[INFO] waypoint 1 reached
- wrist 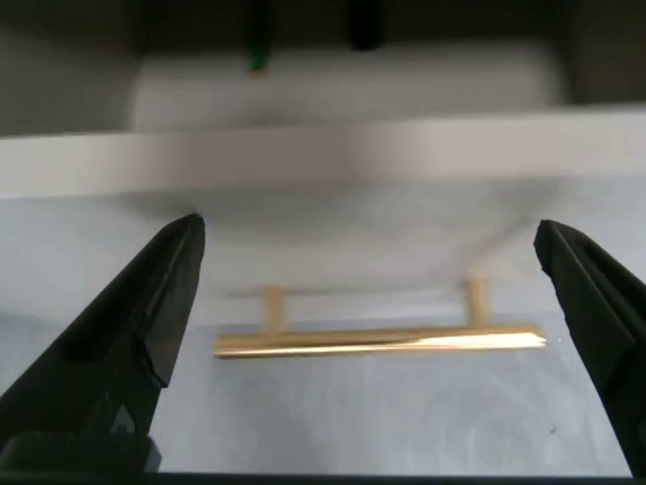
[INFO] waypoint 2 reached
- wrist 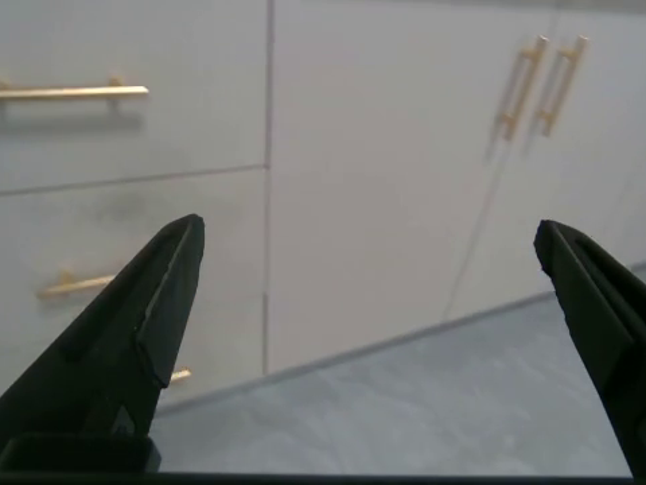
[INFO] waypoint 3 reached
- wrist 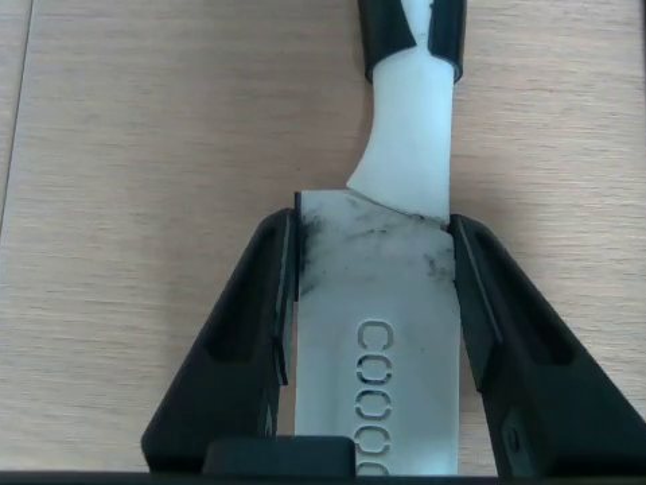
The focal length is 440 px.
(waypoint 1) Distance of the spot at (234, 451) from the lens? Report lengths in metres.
0.632

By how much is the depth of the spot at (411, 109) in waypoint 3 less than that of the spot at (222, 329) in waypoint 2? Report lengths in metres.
0.586

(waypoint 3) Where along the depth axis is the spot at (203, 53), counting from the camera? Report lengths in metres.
0.157

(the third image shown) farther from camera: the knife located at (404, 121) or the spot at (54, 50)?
spot at (54, 50)

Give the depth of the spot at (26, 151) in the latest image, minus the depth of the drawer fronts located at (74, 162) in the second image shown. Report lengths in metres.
-0.321

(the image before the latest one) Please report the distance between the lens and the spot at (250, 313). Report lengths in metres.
0.720

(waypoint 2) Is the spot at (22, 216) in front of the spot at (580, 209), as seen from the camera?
Yes.

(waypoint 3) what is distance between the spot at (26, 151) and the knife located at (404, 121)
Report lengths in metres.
0.126

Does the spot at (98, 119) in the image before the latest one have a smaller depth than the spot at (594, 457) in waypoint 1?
Yes.

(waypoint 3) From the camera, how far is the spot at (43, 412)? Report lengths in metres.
0.138

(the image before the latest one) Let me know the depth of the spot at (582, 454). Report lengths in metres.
0.897

